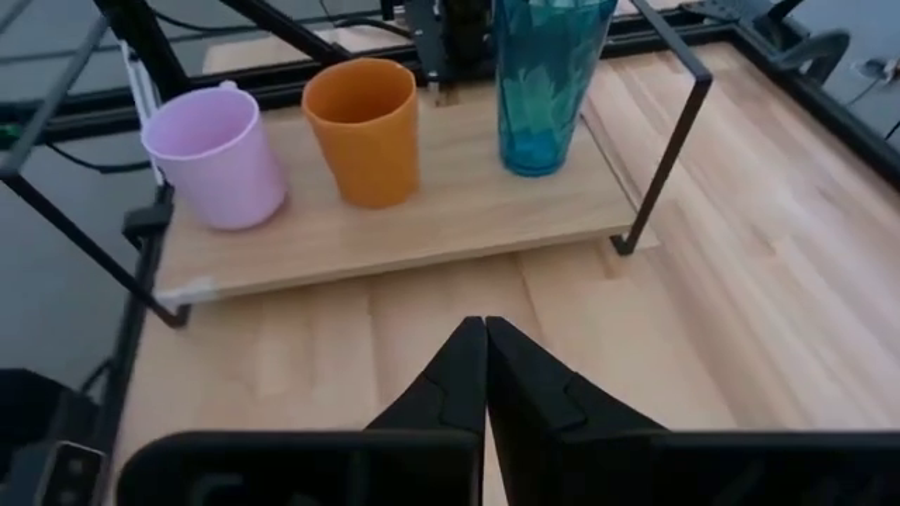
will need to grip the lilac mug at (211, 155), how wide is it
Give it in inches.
3.1

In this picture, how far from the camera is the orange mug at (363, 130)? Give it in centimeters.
32.8

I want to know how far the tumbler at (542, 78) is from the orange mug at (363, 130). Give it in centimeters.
13.6

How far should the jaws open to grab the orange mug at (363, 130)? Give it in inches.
3.1

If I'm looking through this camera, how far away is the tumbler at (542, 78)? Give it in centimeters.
33.4

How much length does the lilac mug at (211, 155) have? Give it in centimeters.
11.7

